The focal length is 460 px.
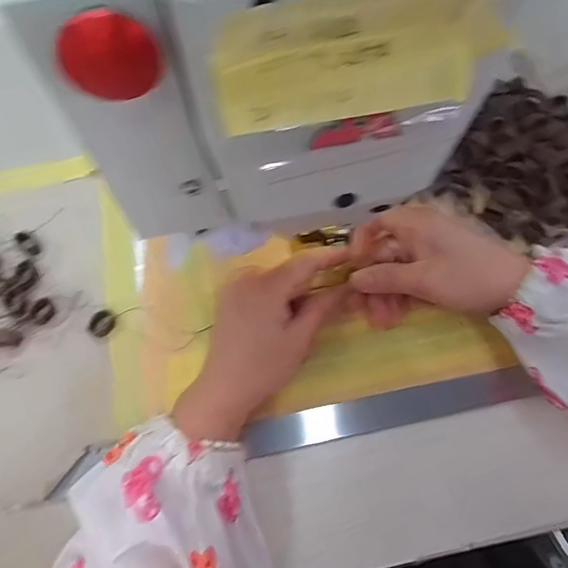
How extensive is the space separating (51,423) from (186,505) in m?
0.130

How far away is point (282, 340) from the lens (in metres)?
0.287

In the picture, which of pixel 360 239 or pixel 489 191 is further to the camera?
pixel 489 191

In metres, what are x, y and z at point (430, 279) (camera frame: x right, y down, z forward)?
(0.093, -0.003, 0.294)

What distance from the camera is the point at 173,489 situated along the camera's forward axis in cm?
24.2

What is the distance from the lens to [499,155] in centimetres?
36.3

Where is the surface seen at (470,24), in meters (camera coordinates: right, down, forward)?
(0.056, -0.077, 0.138)

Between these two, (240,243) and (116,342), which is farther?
(116,342)

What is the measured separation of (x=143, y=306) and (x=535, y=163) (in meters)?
0.321

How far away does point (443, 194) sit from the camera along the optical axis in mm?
375

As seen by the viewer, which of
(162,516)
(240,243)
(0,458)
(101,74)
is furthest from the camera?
(0,458)

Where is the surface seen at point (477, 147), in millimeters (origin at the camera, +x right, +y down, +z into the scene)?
(155, -109, 370)

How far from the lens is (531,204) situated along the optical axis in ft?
1.178

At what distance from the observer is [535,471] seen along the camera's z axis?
11.95 inches

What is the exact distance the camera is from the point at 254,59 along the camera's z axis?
5.31 inches

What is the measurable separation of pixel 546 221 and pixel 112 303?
1.099ft

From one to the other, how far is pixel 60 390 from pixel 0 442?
1.84 inches

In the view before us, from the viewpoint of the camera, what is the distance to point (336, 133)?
174mm

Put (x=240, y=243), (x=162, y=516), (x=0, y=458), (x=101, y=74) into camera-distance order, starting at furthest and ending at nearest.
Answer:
(x=0, y=458)
(x=240, y=243)
(x=162, y=516)
(x=101, y=74)

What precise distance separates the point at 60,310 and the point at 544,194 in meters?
0.376

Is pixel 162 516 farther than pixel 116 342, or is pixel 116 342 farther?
pixel 116 342

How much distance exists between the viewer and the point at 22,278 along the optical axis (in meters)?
0.353

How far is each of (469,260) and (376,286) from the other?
0.196 ft
